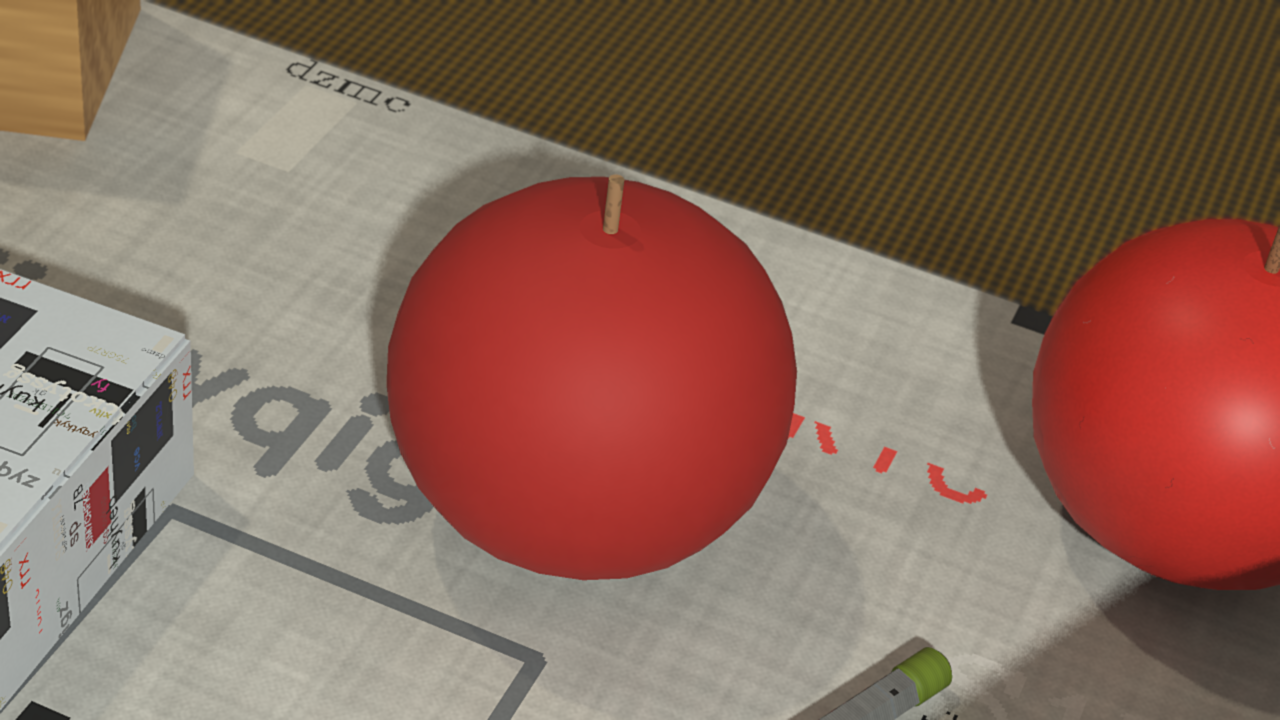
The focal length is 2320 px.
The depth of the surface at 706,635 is 40.0 cm.
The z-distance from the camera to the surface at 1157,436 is 38.6 cm.
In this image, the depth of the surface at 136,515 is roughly 39.8 cm.
